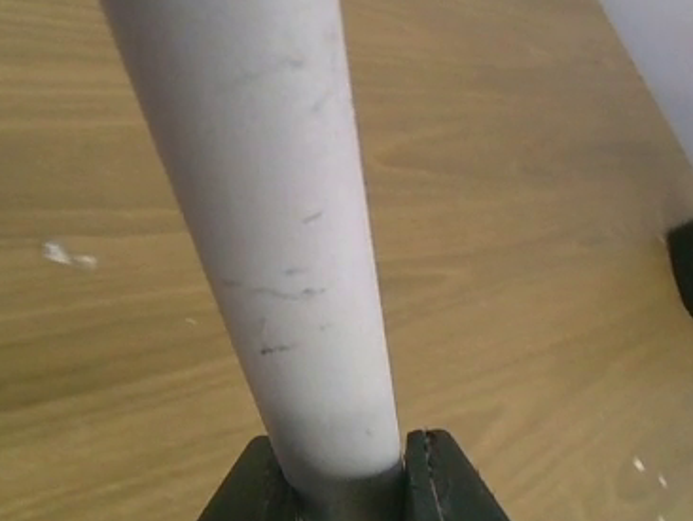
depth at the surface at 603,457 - 0.409 m
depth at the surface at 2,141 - 0.258 m
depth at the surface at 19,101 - 0.269 m
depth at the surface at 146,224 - 0.282 m
